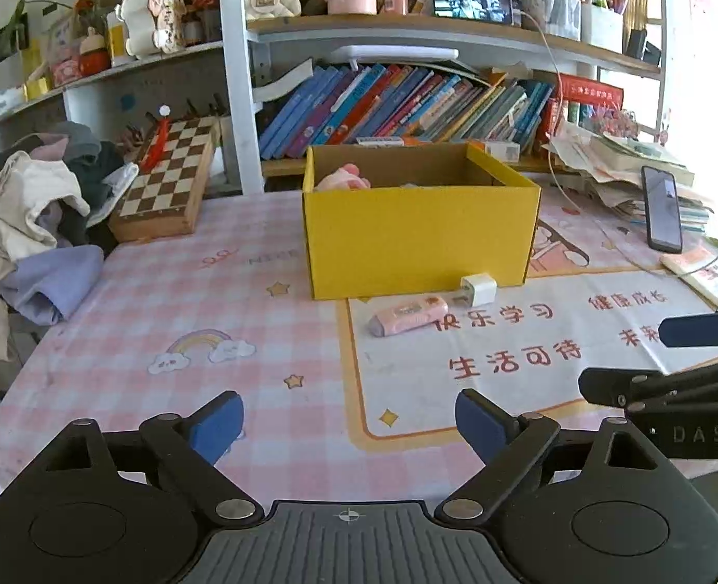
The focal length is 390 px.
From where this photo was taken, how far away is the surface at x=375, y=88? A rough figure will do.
27 inches

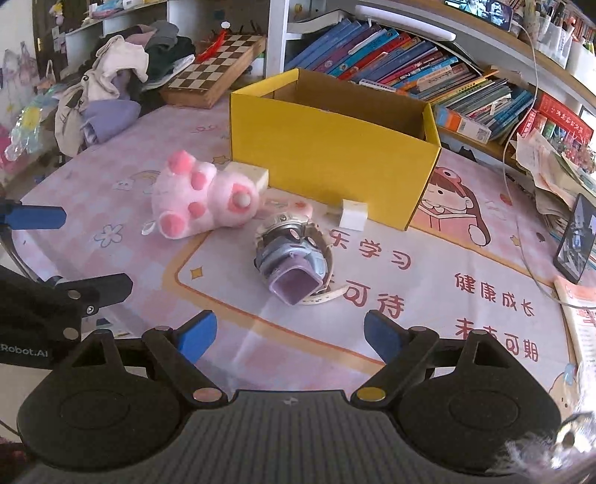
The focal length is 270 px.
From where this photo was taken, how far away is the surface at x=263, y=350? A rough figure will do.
8 inches

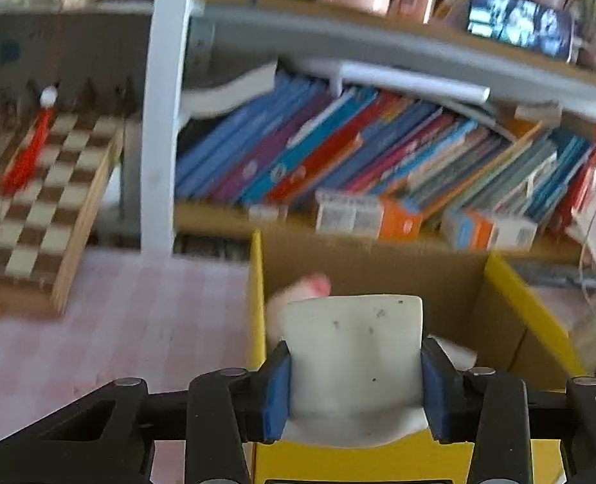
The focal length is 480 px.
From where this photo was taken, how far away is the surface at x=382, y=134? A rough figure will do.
26 inches

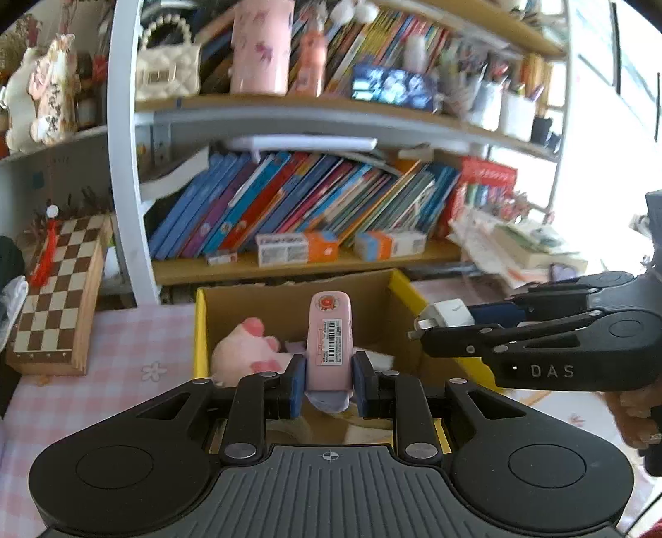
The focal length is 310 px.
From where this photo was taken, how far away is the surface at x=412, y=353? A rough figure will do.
14 inches

